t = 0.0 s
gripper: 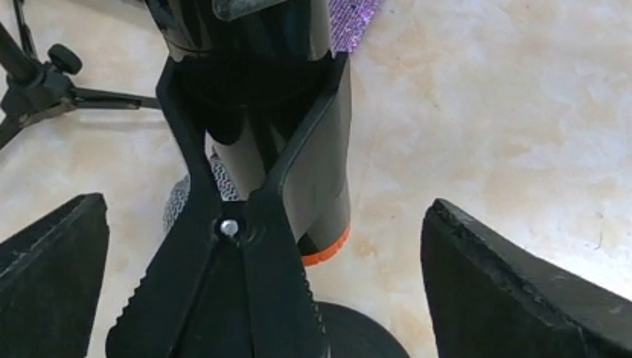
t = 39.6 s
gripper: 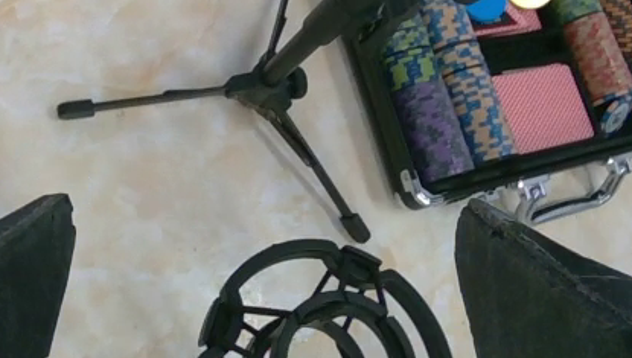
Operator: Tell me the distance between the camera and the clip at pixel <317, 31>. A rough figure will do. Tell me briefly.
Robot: It's roughly 33 cm from the lens.
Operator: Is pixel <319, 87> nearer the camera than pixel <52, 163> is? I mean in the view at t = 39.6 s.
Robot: Nope
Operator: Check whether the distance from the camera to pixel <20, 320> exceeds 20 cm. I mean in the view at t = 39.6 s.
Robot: Nope
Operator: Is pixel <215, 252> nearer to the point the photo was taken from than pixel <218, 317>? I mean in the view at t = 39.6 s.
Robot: Nope
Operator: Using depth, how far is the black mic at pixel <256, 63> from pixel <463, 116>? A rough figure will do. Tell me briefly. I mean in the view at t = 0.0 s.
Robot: approx 28 cm
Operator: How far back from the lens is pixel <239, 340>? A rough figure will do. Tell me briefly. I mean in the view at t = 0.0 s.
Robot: I'd say 11 cm.
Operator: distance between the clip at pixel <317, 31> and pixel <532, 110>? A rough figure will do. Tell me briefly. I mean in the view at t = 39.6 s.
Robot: I'd say 26 cm.
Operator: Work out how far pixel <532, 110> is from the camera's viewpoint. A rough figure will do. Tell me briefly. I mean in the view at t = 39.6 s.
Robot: 53 cm, roughly.
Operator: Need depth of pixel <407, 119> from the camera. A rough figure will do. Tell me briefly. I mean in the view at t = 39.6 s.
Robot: That's 46 cm.
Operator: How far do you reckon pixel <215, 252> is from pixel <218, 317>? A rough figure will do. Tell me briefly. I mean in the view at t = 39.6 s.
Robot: Best guess: 18 cm.
